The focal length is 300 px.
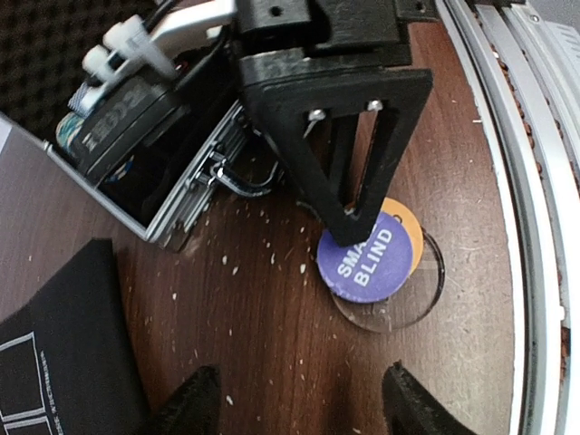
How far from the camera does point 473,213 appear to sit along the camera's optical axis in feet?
0.503

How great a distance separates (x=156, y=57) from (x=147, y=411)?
0.191m

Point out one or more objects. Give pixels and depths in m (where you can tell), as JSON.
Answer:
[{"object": "clear grey disc", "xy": [403, 304]}, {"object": "metal rail", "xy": [535, 227], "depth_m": 0.141}, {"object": "orange disc", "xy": [410, 228], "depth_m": 0.145}]

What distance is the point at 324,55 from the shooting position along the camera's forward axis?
3.25 inches

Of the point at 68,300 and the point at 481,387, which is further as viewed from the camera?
the point at 68,300

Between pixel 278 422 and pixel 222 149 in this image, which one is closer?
pixel 278 422

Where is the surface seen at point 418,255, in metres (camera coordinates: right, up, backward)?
(0.058, -0.014, -0.141)

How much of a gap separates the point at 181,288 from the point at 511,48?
0.317m

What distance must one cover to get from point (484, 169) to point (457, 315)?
0.293ft

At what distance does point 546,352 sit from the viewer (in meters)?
0.117

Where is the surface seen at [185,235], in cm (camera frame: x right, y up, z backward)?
(-7.3, -0.6, -18.7)

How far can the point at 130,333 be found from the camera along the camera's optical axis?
0.177 meters

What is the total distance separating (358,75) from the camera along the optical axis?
0.284 ft

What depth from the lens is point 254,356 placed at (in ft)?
0.510

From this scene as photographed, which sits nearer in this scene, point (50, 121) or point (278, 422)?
point (278, 422)

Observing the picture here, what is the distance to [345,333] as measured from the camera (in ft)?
0.489

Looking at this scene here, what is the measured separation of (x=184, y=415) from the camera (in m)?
0.064

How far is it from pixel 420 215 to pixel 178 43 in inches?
5.66
